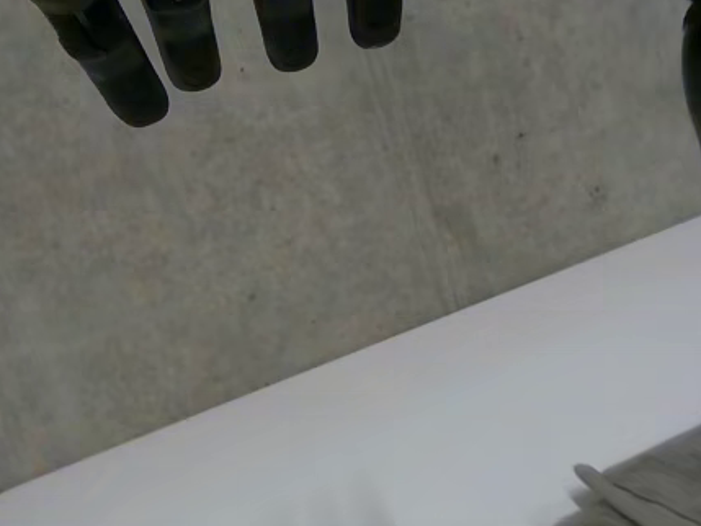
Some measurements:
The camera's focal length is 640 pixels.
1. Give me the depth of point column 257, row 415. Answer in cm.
65.1 cm.
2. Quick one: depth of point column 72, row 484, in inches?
25.2 in.
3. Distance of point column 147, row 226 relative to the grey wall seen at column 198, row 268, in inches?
2.6 in.
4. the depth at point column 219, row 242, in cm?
69.1 cm.
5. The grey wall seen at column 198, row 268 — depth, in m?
0.692 m.
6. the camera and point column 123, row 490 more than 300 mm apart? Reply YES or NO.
YES.
